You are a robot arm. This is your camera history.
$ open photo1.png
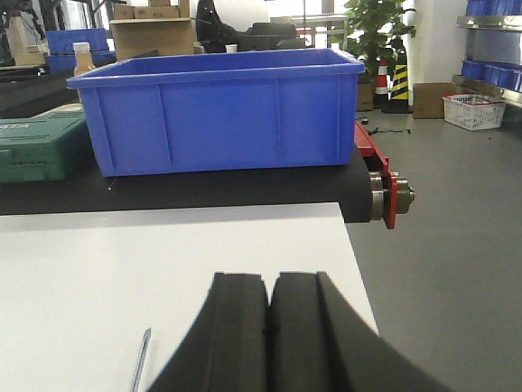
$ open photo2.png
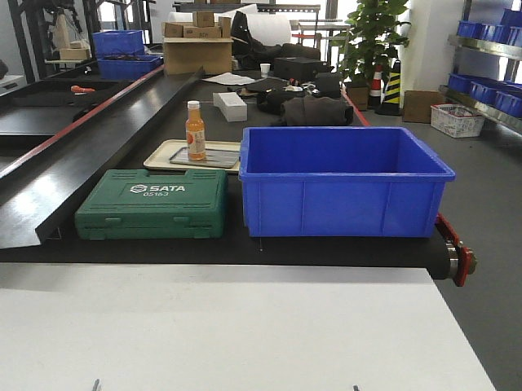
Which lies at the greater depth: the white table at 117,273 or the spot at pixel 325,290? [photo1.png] white table at 117,273
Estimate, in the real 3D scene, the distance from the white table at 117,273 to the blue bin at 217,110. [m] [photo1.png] 0.308
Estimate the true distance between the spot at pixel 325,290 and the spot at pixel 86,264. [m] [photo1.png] 0.560
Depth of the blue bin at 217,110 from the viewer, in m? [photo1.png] 0.737
